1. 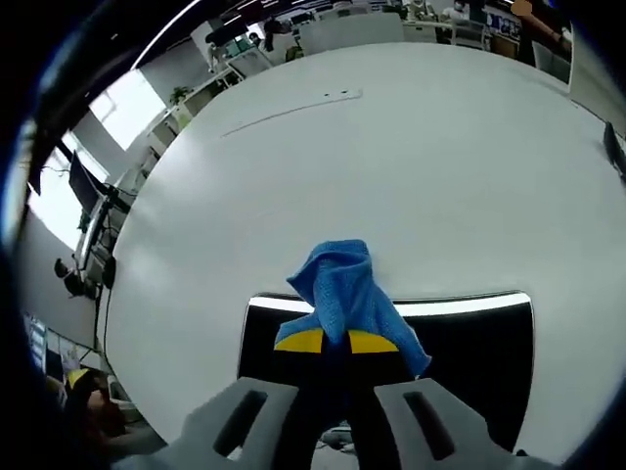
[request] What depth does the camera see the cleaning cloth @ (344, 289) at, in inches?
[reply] 4.0 inches
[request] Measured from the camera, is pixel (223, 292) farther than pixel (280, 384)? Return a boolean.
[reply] true
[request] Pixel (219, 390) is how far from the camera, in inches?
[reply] 5.2 inches
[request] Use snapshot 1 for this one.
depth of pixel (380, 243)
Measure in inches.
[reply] 6.2 inches
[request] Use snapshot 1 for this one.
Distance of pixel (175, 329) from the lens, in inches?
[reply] 6.9 inches
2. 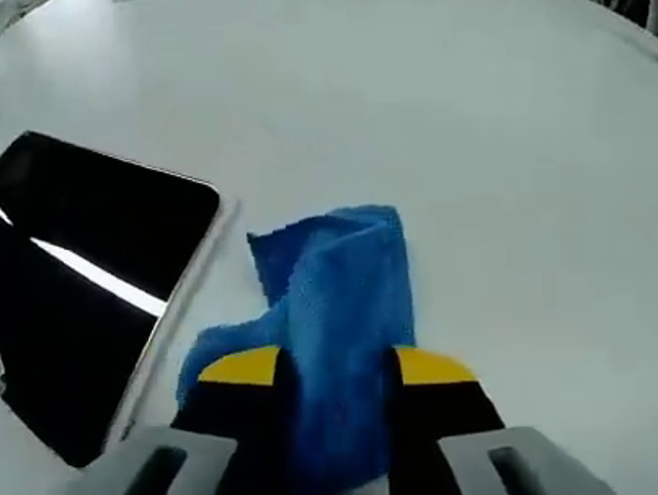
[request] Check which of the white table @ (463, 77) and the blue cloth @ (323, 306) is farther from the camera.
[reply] the white table
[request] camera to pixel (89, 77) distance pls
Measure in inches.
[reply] 9.3 inches
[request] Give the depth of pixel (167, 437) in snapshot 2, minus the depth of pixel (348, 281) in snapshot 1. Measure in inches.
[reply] -1.7 inches
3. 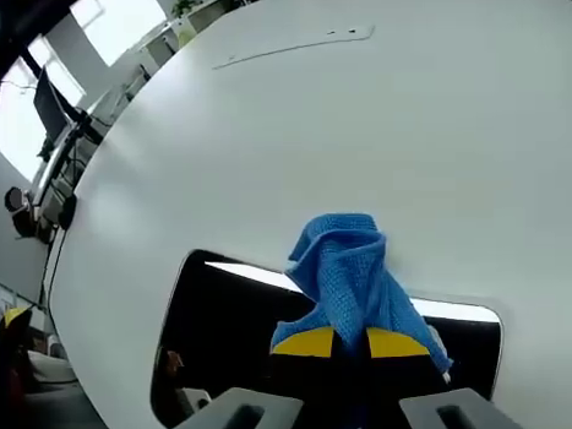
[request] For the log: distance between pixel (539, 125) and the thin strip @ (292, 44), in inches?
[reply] 14.0 inches
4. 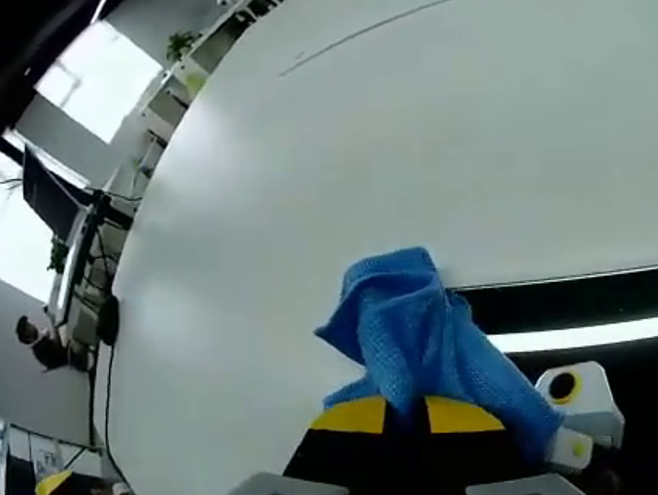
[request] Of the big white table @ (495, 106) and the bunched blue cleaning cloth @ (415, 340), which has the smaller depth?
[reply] the bunched blue cleaning cloth
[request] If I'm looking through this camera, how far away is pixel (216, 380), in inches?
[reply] 8.8 inches
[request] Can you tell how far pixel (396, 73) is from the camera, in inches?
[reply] 9.4 inches
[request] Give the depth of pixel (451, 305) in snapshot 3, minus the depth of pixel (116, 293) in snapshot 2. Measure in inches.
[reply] -1.0 inches
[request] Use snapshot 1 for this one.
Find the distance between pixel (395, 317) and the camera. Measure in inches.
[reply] 4.0 inches
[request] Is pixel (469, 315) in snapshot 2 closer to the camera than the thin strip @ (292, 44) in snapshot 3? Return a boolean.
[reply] true
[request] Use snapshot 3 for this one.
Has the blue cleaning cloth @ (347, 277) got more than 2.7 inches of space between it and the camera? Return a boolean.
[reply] true
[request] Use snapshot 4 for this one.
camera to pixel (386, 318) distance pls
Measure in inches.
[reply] 4.0 inches
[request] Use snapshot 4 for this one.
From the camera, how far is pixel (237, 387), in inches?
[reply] 8.1 inches
